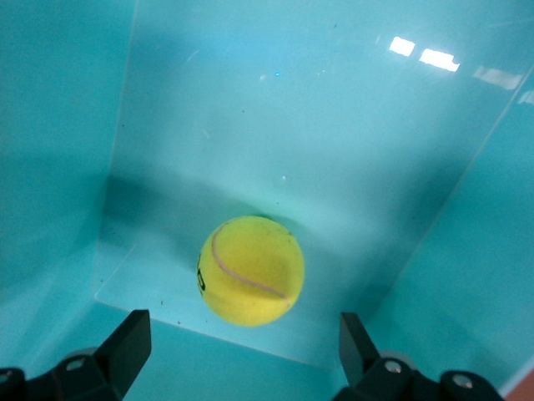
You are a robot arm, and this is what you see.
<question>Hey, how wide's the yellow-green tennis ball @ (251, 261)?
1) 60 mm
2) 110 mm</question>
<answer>1) 60 mm</answer>
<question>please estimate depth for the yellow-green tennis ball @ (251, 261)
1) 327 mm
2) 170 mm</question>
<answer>2) 170 mm</answer>
